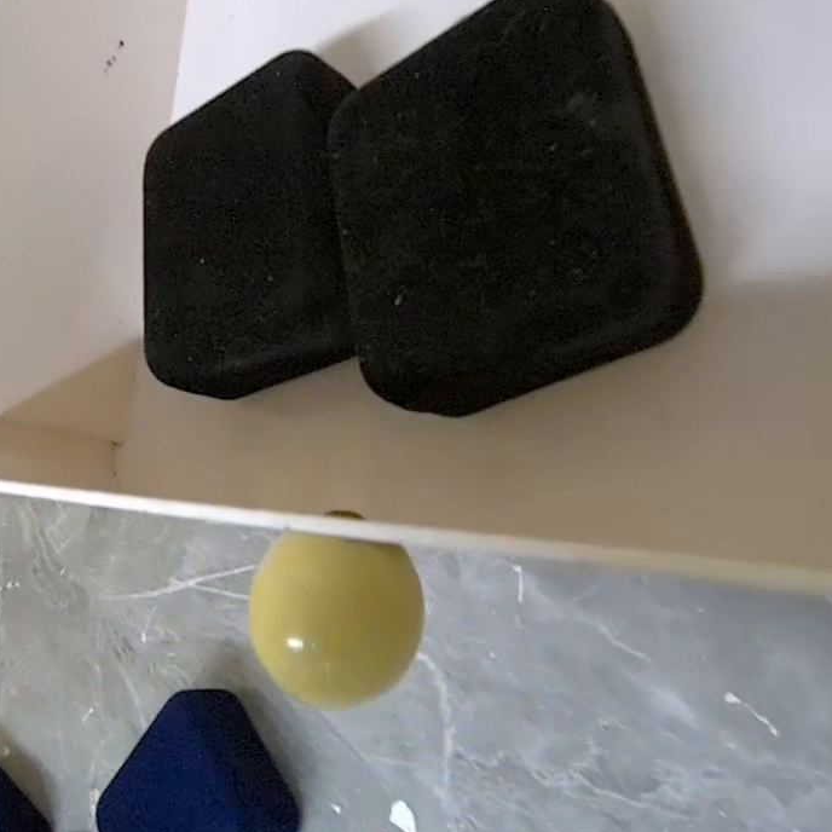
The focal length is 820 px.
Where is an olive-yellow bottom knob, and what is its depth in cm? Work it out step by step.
Location: (339, 595)
Edge pixels: (250, 611), (420, 635)
Size in the image = sqrt((420 - 250)^2 + (635 - 611)^2) = 172 px
True size ≈ 2.9 cm
Depth = focal length * true size / size in the image = 820 * 2.9 / 172 = 13.8 cm
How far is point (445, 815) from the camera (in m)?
0.219
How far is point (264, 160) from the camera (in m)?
0.171
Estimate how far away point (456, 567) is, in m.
0.233
